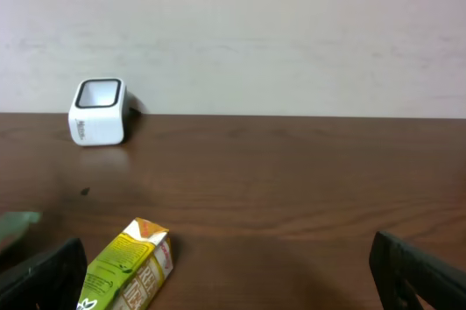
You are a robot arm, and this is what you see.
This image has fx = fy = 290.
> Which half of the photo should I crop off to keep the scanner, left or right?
right
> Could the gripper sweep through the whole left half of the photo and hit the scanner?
yes
